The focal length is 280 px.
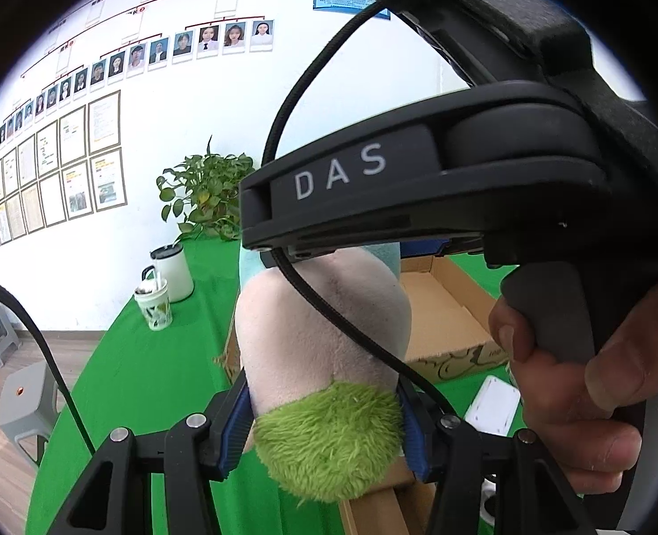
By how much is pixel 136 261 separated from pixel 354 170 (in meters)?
1.636

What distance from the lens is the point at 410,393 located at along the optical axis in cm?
8.8

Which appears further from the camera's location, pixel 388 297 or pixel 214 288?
pixel 214 288

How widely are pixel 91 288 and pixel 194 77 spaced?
4.568 feet

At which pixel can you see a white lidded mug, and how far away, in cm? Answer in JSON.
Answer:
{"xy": [173, 271], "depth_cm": 51.6}

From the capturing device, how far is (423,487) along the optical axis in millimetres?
158

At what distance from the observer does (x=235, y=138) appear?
1.131 metres

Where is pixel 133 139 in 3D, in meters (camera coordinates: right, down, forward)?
(-0.993, -0.691, 1.021)

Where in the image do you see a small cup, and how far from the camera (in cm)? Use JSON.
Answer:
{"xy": [154, 306], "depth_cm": 41.9}

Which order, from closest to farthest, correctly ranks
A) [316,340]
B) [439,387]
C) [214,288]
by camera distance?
1. [316,340]
2. [439,387]
3. [214,288]

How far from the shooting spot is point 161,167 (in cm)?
111.8

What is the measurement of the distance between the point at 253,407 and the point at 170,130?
1.422 m

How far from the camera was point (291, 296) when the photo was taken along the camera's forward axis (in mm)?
96

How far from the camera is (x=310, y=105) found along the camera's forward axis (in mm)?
1115

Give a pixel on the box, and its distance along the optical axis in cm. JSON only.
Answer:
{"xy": [444, 310], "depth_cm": 50.5}

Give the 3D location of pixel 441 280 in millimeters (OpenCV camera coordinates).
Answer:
(260, 26, 591)

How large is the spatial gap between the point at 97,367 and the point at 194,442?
1.482 feet

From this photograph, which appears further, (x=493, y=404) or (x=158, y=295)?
(x=158, y=295)

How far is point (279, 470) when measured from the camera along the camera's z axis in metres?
0.073

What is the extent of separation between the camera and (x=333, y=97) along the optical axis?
1.111 metres
